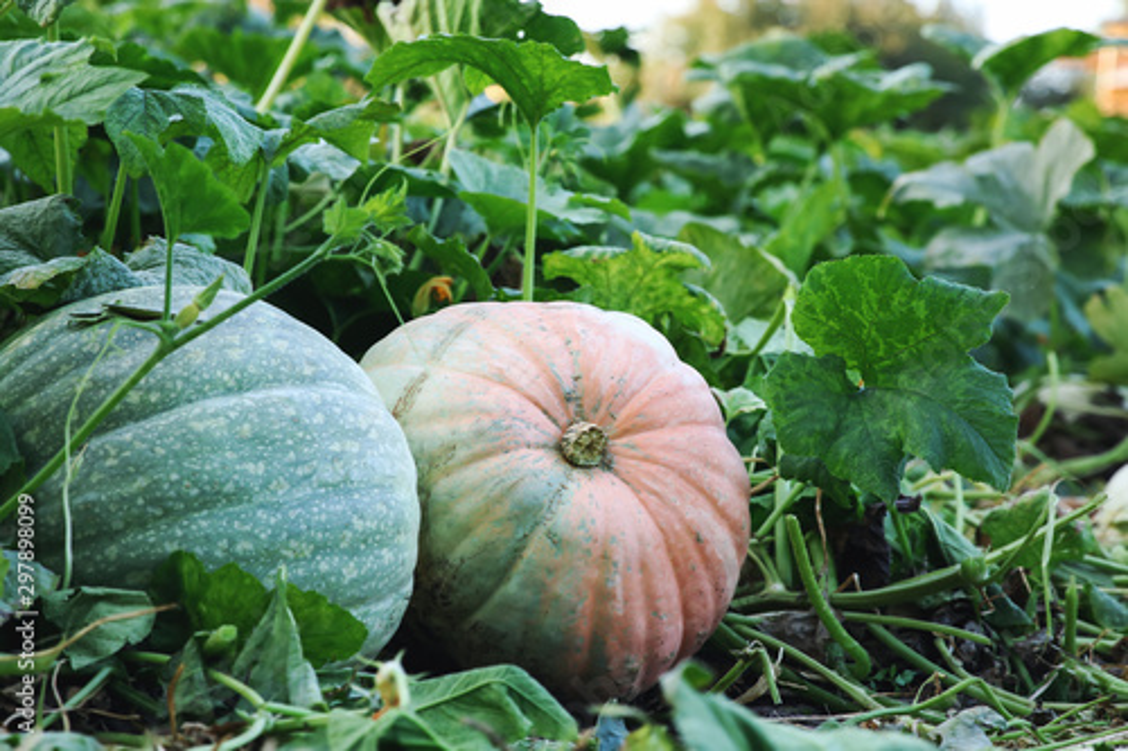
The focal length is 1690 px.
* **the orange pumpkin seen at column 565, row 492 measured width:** 0.3 meters.
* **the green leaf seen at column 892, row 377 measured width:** 0.2 meters.
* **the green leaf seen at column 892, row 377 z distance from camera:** 1.3 meters.
